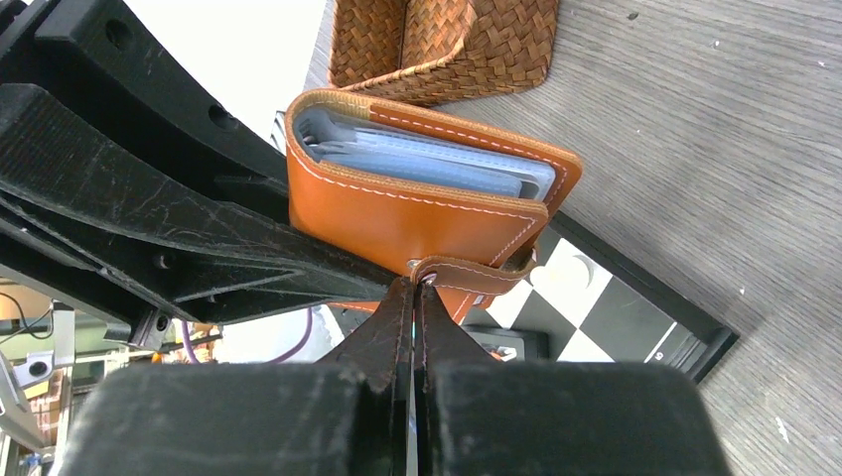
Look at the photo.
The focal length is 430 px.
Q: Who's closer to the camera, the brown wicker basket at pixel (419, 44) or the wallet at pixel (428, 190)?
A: the wallet
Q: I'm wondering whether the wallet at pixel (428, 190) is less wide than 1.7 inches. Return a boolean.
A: false
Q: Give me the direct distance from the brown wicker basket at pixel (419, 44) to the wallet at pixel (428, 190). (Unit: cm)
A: approx. 34.7 centimetres
